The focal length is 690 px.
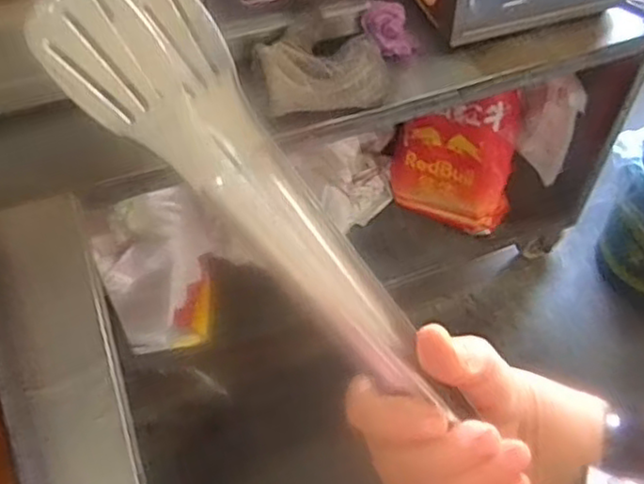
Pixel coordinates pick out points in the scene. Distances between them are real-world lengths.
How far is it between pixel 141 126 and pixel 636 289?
5.228 ft

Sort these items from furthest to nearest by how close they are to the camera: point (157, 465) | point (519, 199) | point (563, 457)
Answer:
point (519, 199)
point (157, 465)
point (563, 457)

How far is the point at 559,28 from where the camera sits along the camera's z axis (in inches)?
45.20

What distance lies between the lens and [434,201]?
149.4 cm

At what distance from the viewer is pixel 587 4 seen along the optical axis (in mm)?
1106

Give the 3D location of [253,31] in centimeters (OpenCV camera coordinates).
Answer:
(-9.9, -30.6, 101.4)

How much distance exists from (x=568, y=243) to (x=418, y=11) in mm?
864

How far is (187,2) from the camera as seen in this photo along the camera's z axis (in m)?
0.32

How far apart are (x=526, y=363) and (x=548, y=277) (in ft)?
0.73

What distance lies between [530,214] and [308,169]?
60.2cm

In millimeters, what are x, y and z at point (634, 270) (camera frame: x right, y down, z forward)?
(735, 68, 1576)

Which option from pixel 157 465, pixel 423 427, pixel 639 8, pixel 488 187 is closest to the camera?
pixel 423 427

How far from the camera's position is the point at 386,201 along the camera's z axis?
1.58 m

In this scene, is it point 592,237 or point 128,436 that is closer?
point 128,436

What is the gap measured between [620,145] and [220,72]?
4.526 feet

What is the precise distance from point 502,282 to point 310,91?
0.88 metres

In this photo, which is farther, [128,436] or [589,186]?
[589,186]

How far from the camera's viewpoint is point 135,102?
27.2cm

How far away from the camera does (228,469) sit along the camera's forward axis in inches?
53.24

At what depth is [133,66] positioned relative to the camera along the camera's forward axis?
267mm

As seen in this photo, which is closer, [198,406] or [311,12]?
[311,12]

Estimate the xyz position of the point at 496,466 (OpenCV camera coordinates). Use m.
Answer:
(0.078, 0.100, 0.306)

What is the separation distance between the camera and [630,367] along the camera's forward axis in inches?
62.21
